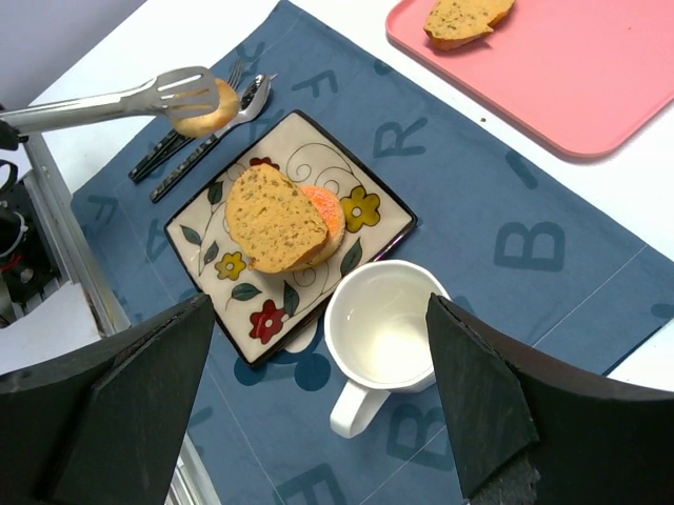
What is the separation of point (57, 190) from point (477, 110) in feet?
1.900

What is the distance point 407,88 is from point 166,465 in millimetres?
443

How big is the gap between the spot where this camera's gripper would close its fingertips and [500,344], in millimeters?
68

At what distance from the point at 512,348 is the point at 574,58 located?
0.430m

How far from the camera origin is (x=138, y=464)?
0.090 meters

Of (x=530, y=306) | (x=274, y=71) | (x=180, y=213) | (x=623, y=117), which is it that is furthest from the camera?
(x=274, y=71)

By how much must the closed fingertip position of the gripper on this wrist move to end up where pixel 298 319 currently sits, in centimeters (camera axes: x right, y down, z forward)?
(-3.0, 4.0, 23.6)

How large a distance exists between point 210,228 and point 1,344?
1.037 feet

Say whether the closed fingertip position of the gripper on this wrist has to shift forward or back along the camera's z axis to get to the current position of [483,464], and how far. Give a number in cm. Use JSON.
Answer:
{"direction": "back", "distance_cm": 5.2}

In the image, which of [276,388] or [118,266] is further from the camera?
[118,266]

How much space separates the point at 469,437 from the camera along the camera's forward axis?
0.349ft

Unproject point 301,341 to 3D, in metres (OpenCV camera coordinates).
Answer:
(-0.034, 0.078, 0.390)

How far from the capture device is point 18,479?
2.32 inches

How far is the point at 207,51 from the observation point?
596 millimetres

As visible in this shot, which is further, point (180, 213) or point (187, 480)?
point (180, 213)

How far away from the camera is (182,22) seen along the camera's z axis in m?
0.645

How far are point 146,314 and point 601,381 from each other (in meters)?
0.464

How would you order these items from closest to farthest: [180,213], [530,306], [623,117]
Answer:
1. [530,306]
2. [623,117]
3. [180,213]

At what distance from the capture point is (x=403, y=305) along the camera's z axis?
11.46 inches

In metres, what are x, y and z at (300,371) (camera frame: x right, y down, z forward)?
(-0.034, 0.104, 0.380)

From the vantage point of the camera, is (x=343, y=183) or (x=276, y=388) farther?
(x=343, y=183)

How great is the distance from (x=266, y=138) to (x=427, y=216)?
0.685 ft

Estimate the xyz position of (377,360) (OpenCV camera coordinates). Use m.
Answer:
(0.028, 0.070, 0.285)

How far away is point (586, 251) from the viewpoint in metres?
0.339

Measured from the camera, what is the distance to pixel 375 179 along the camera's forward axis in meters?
0.410

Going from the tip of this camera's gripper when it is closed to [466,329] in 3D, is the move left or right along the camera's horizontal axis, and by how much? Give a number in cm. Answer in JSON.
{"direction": "right", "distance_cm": 4.1}

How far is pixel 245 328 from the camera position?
0.401 m
